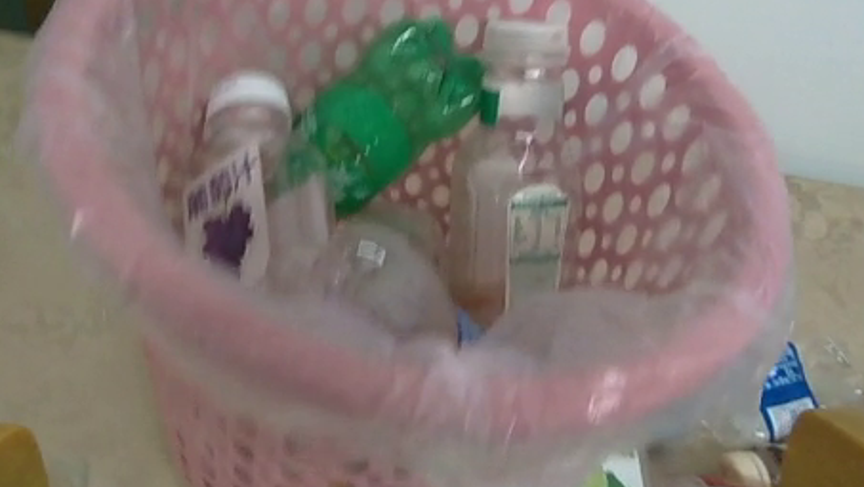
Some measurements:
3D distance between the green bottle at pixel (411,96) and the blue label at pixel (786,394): 33cm.
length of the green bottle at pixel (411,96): 8cm.
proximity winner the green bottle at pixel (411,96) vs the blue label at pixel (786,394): The green bottle.
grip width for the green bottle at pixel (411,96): 5cm.
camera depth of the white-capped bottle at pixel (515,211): 35cm.
